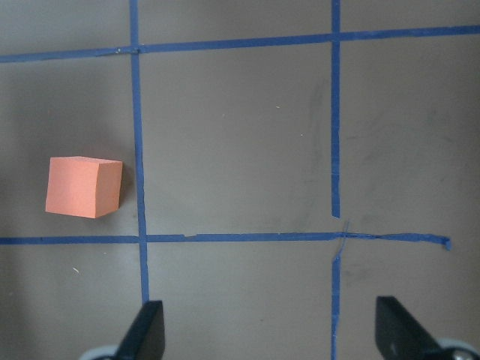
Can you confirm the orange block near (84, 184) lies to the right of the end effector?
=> No.
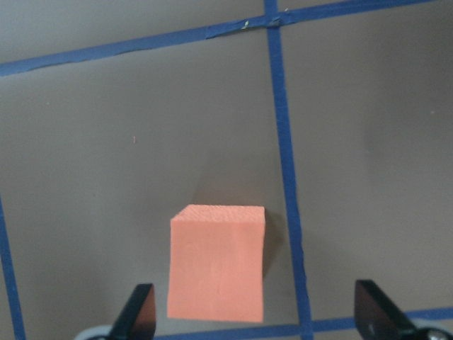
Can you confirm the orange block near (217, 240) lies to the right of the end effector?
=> No.
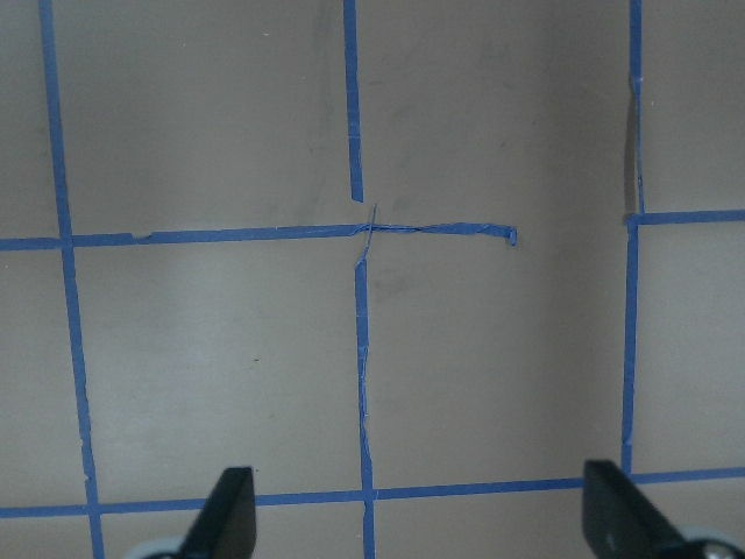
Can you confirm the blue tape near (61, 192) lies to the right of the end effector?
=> No.
